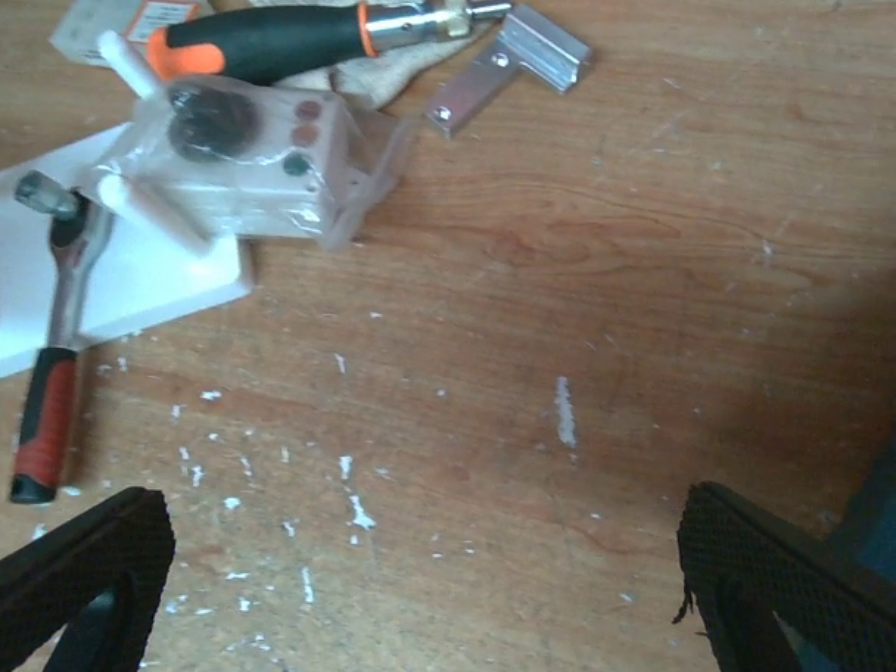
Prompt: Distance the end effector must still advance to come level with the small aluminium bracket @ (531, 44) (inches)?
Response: 9.1 inches.

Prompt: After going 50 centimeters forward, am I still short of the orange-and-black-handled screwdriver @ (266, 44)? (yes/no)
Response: no

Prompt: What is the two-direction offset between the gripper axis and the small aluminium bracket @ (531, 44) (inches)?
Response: You'd move 1.9 inches right and 2.6 inches up.

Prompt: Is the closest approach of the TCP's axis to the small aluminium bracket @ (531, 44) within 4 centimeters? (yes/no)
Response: no

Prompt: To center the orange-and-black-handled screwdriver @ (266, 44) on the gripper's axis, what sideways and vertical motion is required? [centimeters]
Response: Move 8.2 centimeters left and 6.5 centimeters up.

